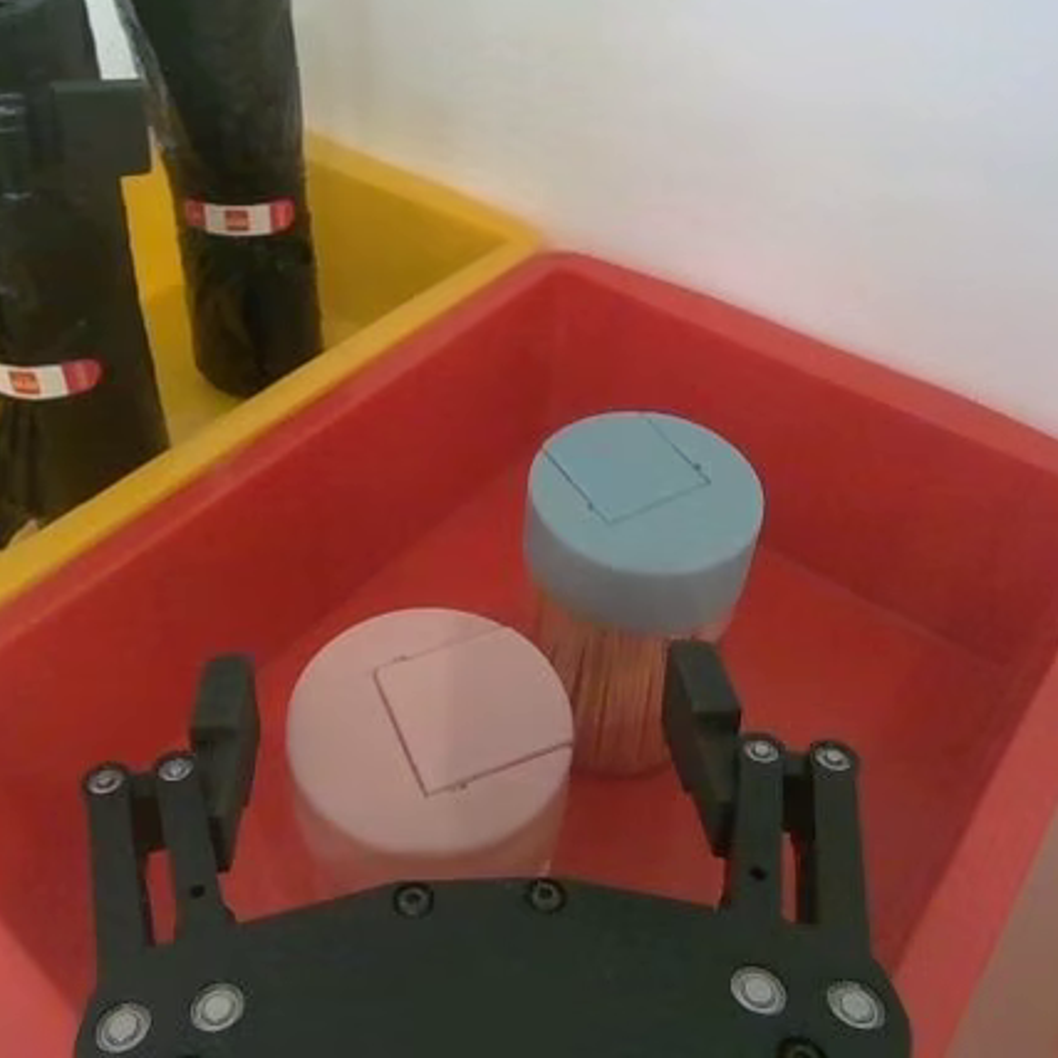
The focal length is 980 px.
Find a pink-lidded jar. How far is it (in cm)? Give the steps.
Position in the image: (427, 737)
Edge pixels: (286, 740), (571, 740)
Apparent size = 571 − 286 = 285 px
True size ≈ 4.8 cm
Depth = focal length × true size / apparent size = 980 × 4.8 / 285 = 16.5 cm
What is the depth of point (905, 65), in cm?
23.9
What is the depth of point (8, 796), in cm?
21.3
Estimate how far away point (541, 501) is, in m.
0.21
